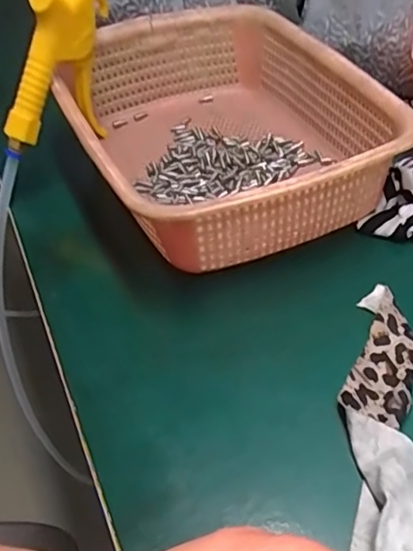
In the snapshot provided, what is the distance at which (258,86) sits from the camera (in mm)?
611

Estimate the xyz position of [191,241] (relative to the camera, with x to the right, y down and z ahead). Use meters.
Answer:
(-0.007, -0.019, 0.380)

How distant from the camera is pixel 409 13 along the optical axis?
56.5 cm

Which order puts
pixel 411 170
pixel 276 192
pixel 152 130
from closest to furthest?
pixel 276 192
pixel 411 170
pixel 152 130

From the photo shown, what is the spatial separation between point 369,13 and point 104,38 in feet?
0.79

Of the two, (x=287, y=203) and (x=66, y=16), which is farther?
(x=66, y=16)

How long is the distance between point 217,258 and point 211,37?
0.28m

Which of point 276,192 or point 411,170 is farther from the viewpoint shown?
point 411,170

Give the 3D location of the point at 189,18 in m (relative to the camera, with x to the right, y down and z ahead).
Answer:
(-0.009, -0.231, 0.579)

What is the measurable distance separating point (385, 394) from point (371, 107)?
23.8 cm

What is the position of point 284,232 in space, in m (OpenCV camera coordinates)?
(0.055, -0.028, 0.393)

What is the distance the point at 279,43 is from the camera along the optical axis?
553 mm

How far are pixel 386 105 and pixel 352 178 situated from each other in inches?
2.90

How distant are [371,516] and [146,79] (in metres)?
0.46

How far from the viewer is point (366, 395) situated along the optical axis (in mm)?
314

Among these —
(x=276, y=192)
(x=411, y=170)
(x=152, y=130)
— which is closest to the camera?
(x=276, y=192)

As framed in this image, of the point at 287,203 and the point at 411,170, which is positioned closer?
the point at 287,203

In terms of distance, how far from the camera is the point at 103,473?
0.30 m

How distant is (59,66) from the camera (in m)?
0.49

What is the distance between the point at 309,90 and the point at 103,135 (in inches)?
7.54

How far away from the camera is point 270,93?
23.84 inches

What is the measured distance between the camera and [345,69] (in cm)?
46.4

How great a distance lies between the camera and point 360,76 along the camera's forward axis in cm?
45.4
